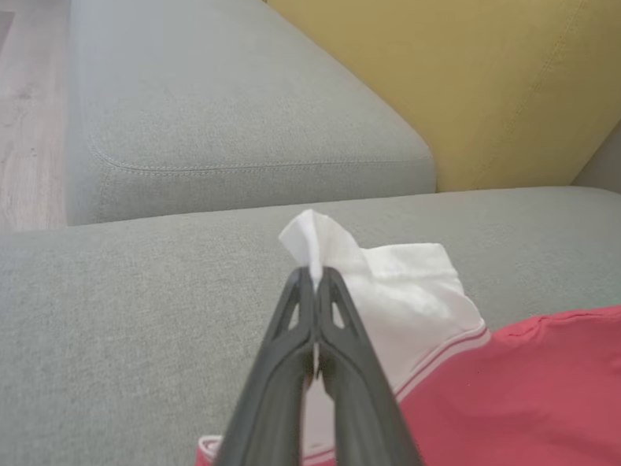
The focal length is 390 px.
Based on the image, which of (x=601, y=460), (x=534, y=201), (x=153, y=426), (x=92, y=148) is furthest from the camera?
(x=534, y=201)

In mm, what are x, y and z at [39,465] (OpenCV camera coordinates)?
(-130, 112, 176)

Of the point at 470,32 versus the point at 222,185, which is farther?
the point at 470,32

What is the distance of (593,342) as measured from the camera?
272 mm

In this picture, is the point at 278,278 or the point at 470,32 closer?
the point at 278,278

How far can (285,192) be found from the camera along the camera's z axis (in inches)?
20.86

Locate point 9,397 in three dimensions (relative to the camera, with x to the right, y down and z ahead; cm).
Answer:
(-16.1, 8.8, 19.8)

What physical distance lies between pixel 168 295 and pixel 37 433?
0.354 ft

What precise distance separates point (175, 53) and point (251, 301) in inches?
21.86

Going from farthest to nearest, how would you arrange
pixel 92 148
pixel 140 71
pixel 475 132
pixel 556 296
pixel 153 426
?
pixel 475 132 > pixel 140 71 > pixel 92 148 > pixel 556 296 > pixel 153 426

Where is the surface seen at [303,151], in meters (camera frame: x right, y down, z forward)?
(-0.010, -0.115, 0.546)

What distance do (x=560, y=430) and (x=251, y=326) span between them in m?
0.21

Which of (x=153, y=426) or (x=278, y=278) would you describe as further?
(x=278, y=278)

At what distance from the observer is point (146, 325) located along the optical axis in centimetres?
24.7

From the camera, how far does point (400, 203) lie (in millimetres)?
446

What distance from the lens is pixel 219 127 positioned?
0.52 meters

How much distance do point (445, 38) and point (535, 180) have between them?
1.009ft

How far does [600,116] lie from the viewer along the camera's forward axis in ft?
2.14

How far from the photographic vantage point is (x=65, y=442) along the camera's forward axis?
186 mm

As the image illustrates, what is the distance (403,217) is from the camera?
0.42 metres

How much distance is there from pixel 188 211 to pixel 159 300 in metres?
0.23

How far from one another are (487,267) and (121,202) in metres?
0.41

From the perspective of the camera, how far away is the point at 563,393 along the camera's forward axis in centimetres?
24.9
